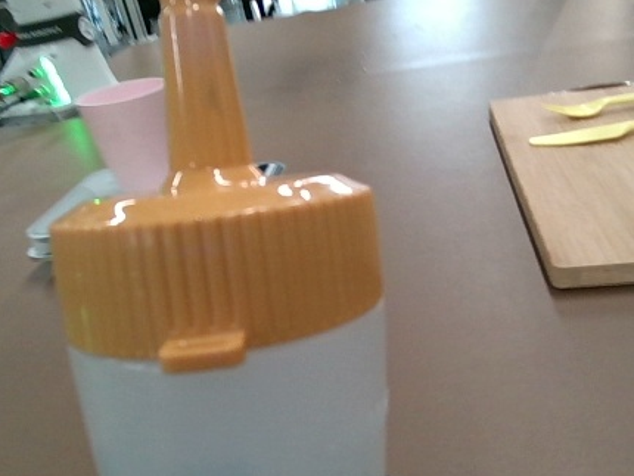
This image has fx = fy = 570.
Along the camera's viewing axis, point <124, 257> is three inches out.
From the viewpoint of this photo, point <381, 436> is four inches away.
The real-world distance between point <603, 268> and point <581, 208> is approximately three inches.
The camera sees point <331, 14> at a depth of fifty-seven inches.
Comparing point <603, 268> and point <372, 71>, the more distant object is point <372, 71>.
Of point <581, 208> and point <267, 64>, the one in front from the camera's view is point <581, 208>.
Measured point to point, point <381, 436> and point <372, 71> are thirty-three inches apart.
